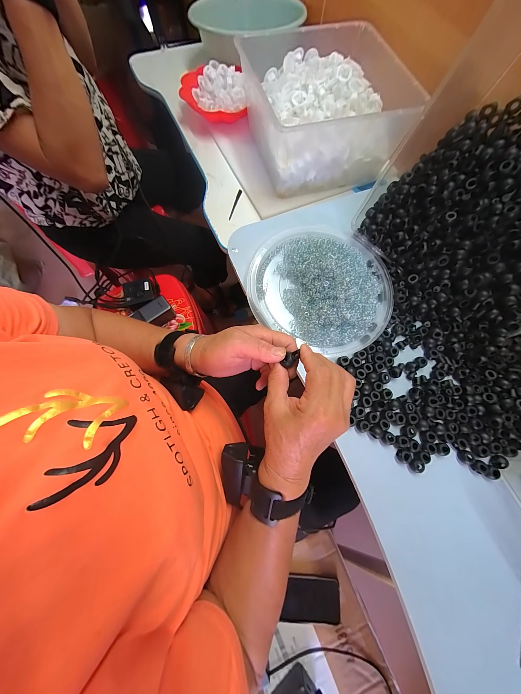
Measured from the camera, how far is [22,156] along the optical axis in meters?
0.372

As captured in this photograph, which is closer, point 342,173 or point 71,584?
point 71,584

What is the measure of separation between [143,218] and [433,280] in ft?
2.465

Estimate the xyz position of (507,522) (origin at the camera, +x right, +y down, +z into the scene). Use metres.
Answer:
(0.323, 0.230, 0.291)

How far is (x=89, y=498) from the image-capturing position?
0.476 feet

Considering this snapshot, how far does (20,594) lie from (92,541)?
0.031 metres

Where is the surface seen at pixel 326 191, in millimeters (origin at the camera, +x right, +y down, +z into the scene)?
(154, -367, 523)

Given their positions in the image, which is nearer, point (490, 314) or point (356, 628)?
point (490, 314)

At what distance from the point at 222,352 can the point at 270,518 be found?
178 mm

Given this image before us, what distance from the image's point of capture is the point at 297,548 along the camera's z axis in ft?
1.567

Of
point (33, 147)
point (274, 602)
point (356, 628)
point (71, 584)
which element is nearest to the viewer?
point (71, 584)

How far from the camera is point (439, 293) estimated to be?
34.8cm

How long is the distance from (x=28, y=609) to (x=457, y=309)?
51.5 cm

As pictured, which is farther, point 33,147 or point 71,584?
point 33,147

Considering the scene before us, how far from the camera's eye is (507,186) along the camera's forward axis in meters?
0.305

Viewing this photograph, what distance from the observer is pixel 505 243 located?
0.314 meters

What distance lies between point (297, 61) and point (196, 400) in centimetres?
70.9

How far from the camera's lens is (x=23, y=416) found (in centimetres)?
15.1

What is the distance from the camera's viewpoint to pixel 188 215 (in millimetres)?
905

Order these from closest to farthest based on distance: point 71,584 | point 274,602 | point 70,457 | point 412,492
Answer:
point 71,584 < point 70,457 < point 274,602 < point 412,492

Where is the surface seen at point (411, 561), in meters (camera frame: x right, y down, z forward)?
(0.190, 0.270, 0.279)

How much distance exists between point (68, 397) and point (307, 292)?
318 millimetres

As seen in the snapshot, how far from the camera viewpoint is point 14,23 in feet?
0.933
